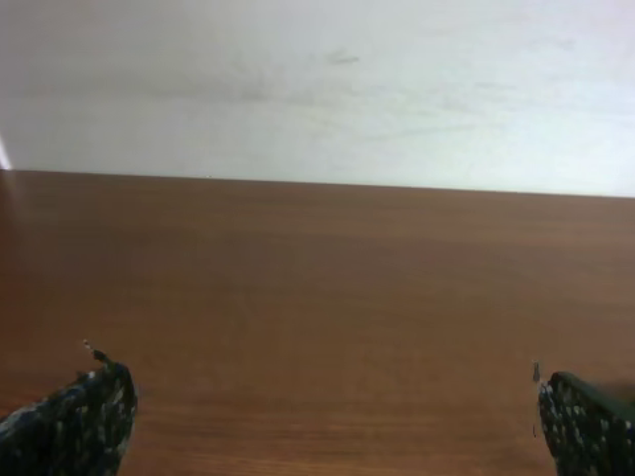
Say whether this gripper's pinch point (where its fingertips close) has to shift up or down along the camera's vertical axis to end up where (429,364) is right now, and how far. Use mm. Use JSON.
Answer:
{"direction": "down", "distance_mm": 63}

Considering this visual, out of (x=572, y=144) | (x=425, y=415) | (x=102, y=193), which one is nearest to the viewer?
(x=425, y=415)

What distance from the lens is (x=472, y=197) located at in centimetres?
58.4

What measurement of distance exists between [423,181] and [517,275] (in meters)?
0.233

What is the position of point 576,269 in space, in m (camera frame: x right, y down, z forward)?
(0.272, 0.033, 0.432)

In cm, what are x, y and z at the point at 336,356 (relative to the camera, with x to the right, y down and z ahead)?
(1.5, 9.2, 33.6)

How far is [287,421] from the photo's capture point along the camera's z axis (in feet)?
0.939

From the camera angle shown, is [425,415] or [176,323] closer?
[425,415]

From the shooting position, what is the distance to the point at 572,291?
1.308 ft

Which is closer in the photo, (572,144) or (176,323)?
(176,323)

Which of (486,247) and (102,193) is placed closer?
(486,247)

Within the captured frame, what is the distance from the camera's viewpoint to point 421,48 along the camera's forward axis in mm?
528

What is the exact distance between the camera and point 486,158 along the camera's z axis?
1.920ft

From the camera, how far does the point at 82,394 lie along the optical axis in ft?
0.260

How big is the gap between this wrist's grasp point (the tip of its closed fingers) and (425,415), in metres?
0.221

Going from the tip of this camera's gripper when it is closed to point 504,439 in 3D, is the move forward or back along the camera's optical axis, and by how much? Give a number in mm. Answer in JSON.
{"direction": "forward", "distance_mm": 172}

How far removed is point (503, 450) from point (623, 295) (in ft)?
0.766

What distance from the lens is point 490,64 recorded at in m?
0.525

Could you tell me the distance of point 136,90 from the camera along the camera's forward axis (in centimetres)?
60.7

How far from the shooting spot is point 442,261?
44.9 centimetres

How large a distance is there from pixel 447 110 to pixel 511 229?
179mm

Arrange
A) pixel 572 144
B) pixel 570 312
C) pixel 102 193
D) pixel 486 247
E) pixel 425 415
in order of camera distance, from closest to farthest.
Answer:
pixel 425 415 < pixel 570 312 < pixel 486 247 < pixel 572 144 < pixel 102 193

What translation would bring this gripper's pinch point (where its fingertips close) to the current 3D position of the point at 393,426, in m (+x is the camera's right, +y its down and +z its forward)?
(0.045, 0.091, 0.185)

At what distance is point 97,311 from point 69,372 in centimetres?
7.1

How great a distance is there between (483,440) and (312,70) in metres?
0.469

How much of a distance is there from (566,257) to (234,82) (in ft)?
1.525

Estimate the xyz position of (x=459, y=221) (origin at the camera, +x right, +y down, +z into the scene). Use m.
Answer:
(0.178, -0.021, 0.526)
